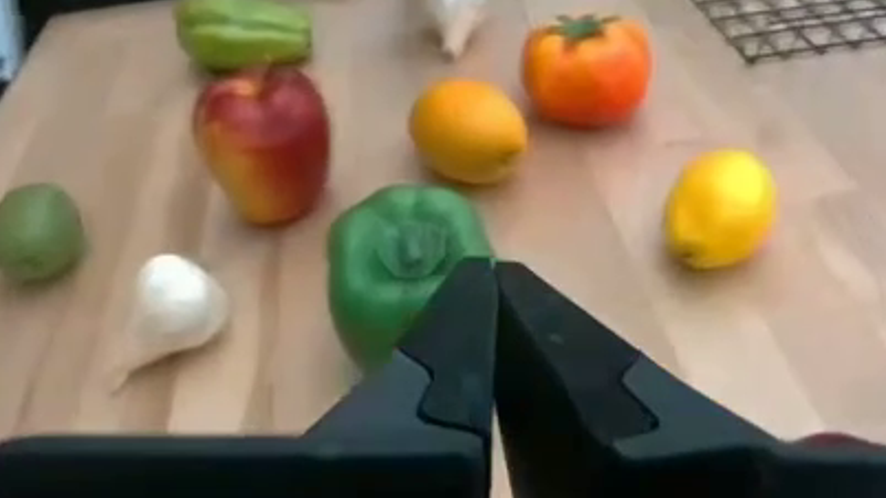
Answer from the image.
If this photo were printed and then turned round through a half circle, which side would the lemon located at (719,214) be on, right or left? Return JSON.
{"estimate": "left"}
Which has fewer pixel columns between it and the image's right edge: the lemon or the green pepper located at (411,230)? Return JSON.
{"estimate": "the lemon"}
